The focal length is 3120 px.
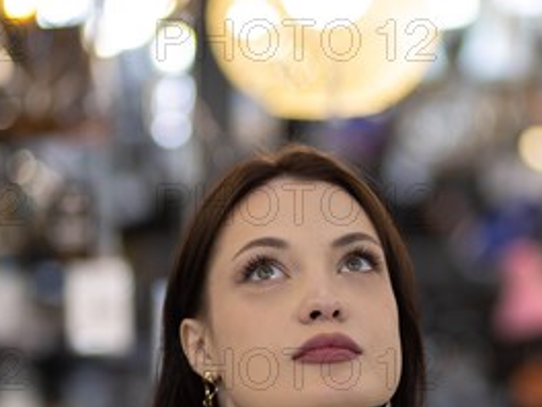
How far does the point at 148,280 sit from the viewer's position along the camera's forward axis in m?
8.89

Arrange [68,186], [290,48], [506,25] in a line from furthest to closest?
[506,25], [68,186], [290,48]

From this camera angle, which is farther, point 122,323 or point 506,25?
point 506,25

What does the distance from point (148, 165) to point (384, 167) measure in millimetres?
3323

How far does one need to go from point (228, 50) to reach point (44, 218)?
1763mm

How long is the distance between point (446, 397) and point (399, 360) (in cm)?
955

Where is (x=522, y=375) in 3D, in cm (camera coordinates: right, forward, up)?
(99, 1222, -67)

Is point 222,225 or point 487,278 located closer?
point 222,225

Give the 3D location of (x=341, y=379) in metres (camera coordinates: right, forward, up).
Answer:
(0.08, 3.32, -0.19)

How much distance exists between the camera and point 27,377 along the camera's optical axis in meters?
14.2

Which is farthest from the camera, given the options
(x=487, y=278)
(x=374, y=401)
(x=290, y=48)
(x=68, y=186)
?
(x=487, y=278)

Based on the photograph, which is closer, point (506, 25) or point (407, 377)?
point (407, 377)

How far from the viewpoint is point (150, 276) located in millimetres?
8763

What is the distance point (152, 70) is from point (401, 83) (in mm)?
3110

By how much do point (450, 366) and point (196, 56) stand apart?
7271 mm

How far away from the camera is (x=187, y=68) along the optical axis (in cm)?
935

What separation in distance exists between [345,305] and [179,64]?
633cm

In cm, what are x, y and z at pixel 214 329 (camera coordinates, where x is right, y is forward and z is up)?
(-6, 346, -14)

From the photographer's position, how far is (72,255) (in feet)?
25.9

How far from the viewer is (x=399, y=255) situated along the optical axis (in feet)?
11.9

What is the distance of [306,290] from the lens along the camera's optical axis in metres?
3.36

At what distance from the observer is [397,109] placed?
40.2 feet

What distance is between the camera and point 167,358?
3589 millimetres
